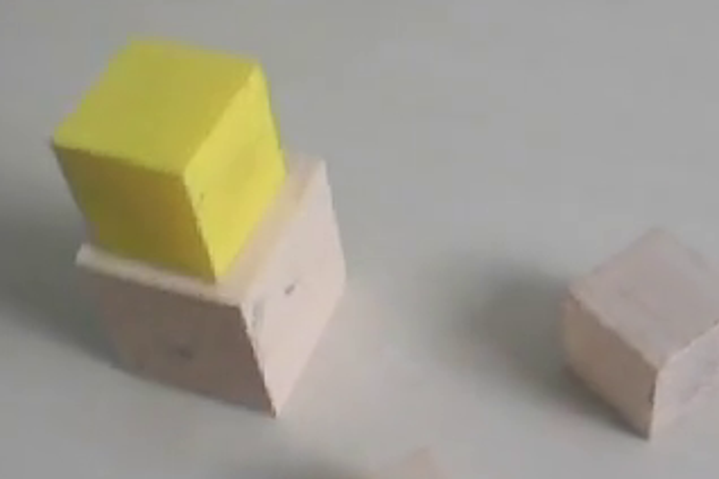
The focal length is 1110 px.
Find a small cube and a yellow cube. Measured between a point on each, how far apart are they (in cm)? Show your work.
Small cube: pixel (656, 317), depth: about 42.6 cm
Yellow cube: pixel (168, 154), depth: about 39.9 cm
Difference in the image plane: about 19.2 cm
Depth difference = 42.6 - 39.9 = 2.7 cm
Distance = sqrt(difference in the image plane^2 + depth difference^2) = sqrt(19.2^2 + 2.7^2) = 19.4 cm
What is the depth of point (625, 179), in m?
0.54
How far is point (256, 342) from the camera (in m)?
0.45
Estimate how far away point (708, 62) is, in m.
0.57
